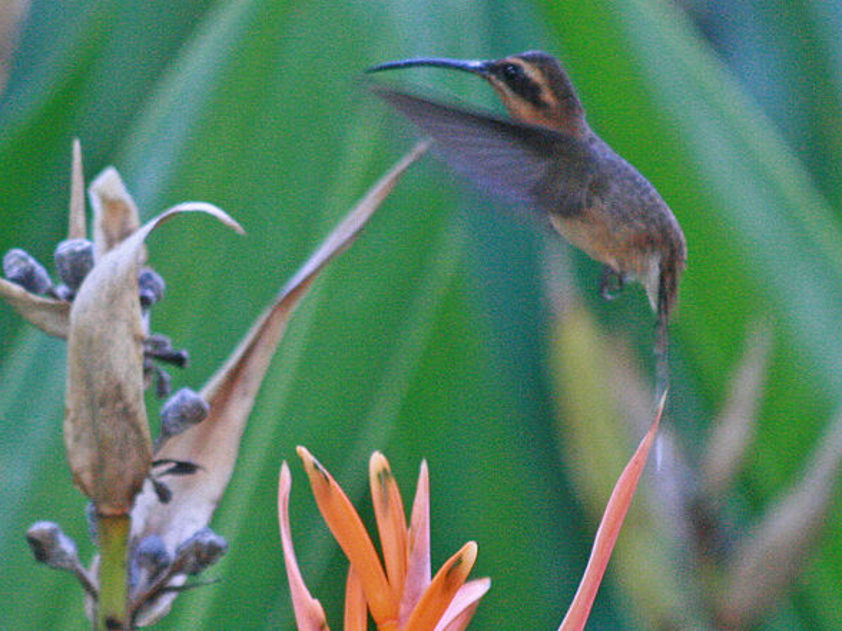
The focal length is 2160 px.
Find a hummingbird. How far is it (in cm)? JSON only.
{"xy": [557, 172], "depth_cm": 39.2}
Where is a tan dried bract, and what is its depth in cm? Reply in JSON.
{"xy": [235, 402], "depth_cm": 39.6}
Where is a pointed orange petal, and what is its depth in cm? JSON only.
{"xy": [317, 627], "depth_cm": 35.1}
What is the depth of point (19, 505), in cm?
54.1
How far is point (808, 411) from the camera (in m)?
0.673
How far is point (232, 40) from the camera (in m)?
0.614
